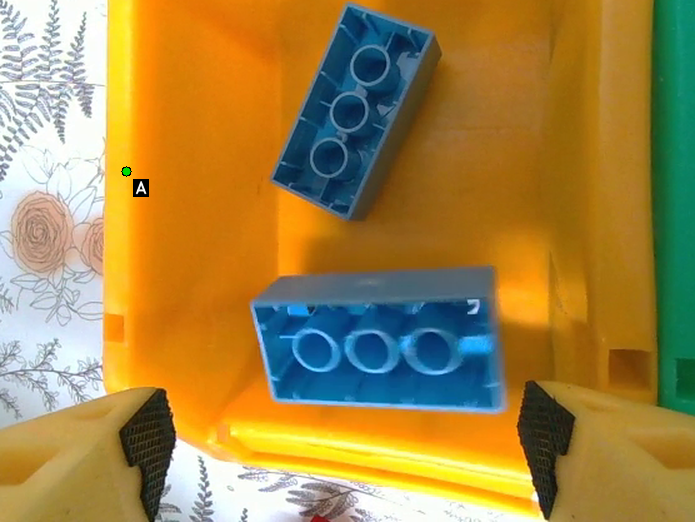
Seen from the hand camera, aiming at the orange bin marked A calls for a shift up.
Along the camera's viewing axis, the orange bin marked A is 121 mm out.
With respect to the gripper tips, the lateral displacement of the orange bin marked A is 54 mm to the left.
